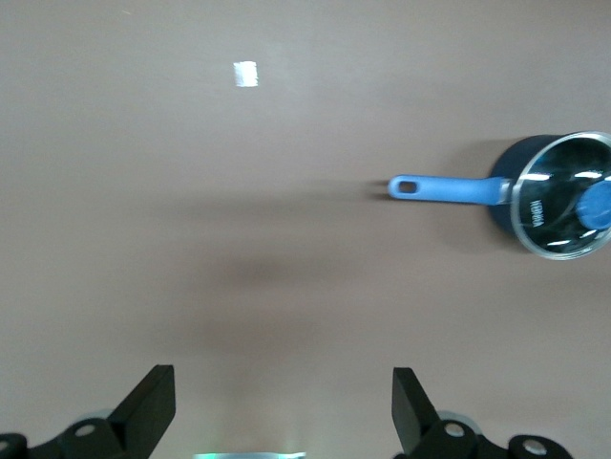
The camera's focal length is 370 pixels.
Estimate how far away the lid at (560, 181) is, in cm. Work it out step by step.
Physical size ≈ 16.7 cm
Edge pixels: (560, 138), (560, 258)
Size in the image = 258 - 138 = 120 px
Depth = focal length * physical size / size in the image = 370 * 16.7 / 120 = 51.5 cm
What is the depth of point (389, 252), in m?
0.588
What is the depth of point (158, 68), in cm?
49.1
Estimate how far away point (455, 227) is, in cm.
58.3
